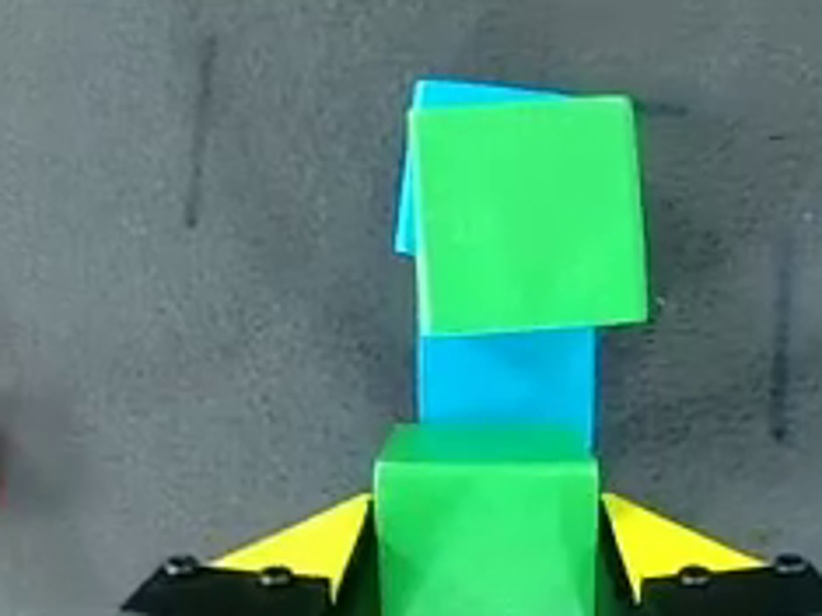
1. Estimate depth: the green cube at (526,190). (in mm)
94
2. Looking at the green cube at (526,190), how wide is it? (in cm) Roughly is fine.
3
